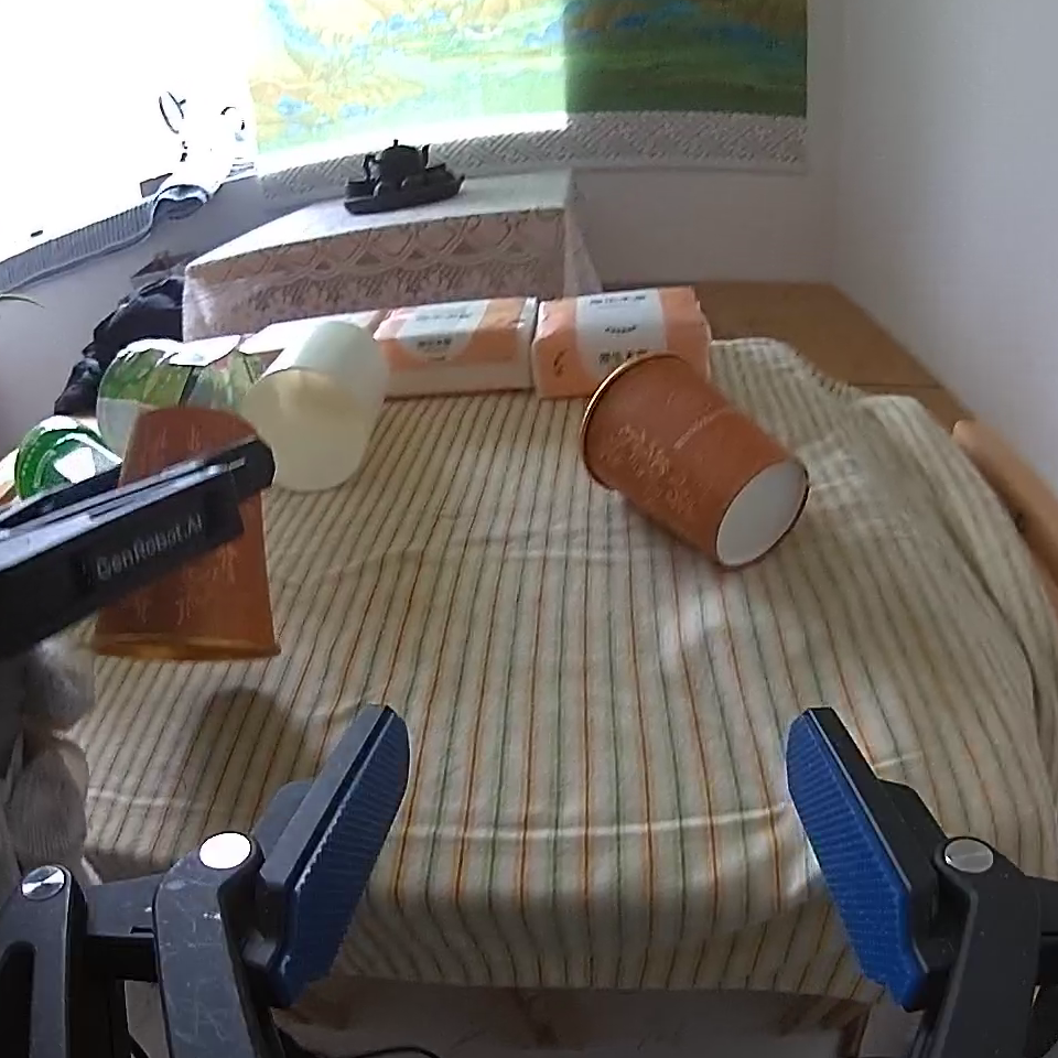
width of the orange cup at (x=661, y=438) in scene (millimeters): 60
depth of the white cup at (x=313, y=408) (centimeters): 33.4
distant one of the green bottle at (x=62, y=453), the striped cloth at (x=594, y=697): green bottle
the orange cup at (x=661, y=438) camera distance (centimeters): 28.1
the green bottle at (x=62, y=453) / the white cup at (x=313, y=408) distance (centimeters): 16.0
